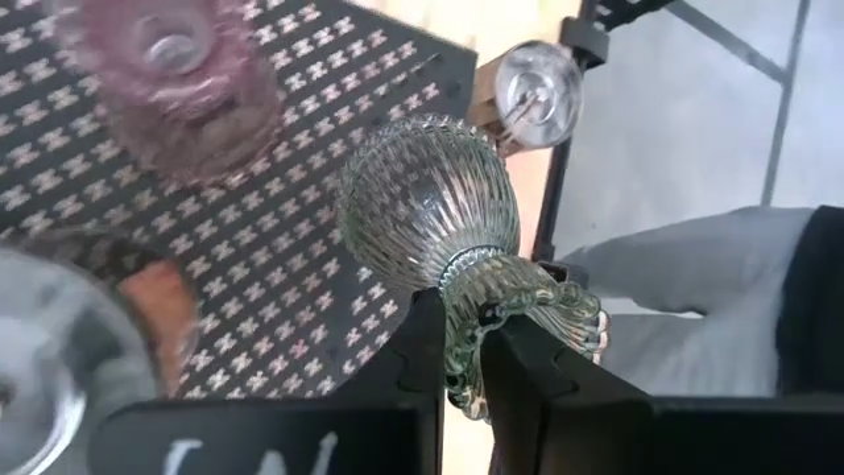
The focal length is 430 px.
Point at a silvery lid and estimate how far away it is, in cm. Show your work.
Pixel: (537, 77)
Opposite edges: (538, 41), (538, 147)
Size in pixels = 147 - 41 = 106 px
True size: about 7.3 cm
Depth = focal length * true size / size in pixels = 430 * 7.3 / 106 = 29.6 cm
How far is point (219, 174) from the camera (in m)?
0.183
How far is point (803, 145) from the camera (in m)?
2.003
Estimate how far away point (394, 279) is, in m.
0.130
